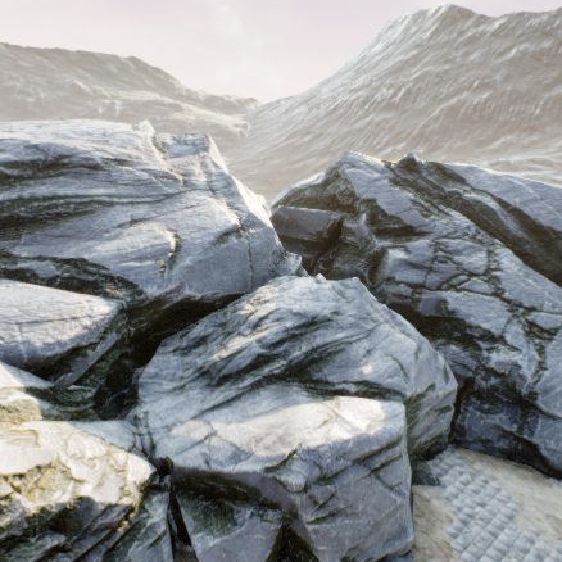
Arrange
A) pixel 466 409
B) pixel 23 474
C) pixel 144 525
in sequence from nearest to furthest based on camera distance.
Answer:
pixel 23 474, pixel 144 525, pixel 466 409

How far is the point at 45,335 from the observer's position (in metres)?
7.87

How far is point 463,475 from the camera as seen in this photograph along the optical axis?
33.2ft

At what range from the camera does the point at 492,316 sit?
38.0 feet

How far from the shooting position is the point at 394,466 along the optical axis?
7.60 meters

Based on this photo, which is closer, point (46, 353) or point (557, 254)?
point (46, 353)

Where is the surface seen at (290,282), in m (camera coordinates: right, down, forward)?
(0.29, 0.00, 11.85)

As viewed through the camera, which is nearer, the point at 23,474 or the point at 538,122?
the point at 23,474

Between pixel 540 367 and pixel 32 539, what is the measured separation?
10.8 m

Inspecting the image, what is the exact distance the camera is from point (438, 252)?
13470 millimetres

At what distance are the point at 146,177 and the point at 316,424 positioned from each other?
968 centimetres

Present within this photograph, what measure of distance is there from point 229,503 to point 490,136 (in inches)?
3091

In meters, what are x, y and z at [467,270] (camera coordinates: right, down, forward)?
(5.95, -0.39, 12.88)

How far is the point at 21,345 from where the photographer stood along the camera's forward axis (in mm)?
7586

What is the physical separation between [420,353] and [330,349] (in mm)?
2055

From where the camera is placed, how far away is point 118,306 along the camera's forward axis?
900cm

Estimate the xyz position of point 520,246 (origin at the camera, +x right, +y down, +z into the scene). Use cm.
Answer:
(854, -125, 1425)

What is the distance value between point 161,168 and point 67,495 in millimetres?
10658

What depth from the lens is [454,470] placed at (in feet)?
33.6

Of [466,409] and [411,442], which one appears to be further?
[466,409]

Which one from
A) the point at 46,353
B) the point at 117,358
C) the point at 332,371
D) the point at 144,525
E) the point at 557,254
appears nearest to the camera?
the point at 144,525

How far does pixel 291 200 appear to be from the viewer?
20.3 m

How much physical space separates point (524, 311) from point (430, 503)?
593 centimetres
